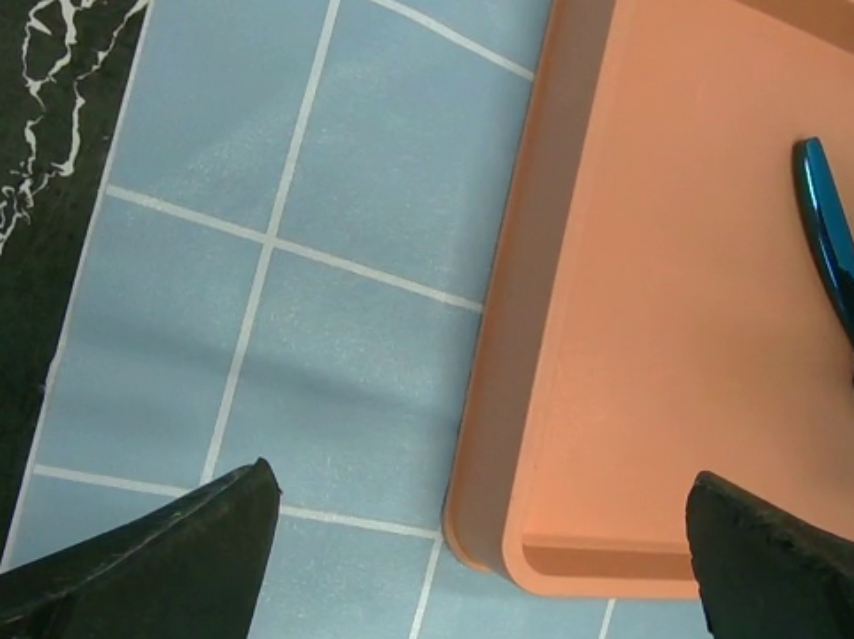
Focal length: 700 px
<question>Please report the left/right offset of the shiny blue knife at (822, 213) from the gripper. Measure in mm.</question>
<answer>right by 133</answer>
<question>What forward advance puts the fingertips level with the shiny blue knife? Measure in mm.</question>
<answer>149</answer>
<question>Please say distance from gripper finger tip until the rectangular orange tray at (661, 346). Measure in mm.</question>
<answer>132</answer>
